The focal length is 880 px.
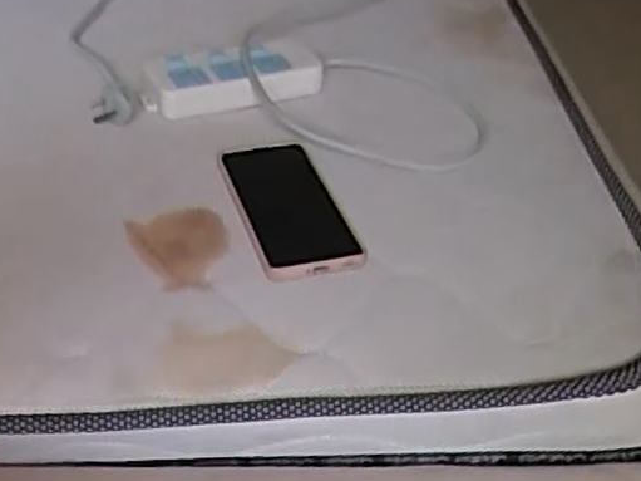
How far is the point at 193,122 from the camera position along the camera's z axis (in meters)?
0.849

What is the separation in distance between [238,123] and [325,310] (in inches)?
11.43

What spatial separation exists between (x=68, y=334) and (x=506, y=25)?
2.201 feet

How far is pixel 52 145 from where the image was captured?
2.599ft

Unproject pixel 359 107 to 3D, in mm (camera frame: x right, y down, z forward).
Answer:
(38, -134, 913)

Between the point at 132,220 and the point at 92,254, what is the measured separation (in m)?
0.046

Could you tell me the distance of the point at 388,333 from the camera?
23.98 inches

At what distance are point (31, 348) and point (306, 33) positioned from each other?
594 millimetres

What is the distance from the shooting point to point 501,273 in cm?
67.5

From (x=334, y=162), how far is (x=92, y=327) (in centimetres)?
28.7

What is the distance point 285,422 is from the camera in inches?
21.65

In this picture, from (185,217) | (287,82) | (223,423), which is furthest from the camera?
(287,82)

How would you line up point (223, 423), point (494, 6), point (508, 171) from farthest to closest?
1. point (494, 6)
2. point (508, 171)
3. point (223, 423)

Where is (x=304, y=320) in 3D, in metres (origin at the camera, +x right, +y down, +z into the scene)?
(-0.012, 0.057, 0.619)

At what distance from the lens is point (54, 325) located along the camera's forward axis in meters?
0.595

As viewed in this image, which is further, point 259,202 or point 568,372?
point 259,202

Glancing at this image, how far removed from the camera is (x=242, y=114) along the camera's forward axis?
86.4cm

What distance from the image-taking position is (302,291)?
2.114 ft

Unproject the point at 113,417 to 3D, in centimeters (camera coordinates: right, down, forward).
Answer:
(-13.0, 11.1, 53.5)

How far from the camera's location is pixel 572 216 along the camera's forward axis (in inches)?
28.10

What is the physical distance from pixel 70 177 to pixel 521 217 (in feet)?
1.244

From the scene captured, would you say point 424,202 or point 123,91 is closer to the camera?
point 424,202

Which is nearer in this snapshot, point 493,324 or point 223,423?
point 223,423
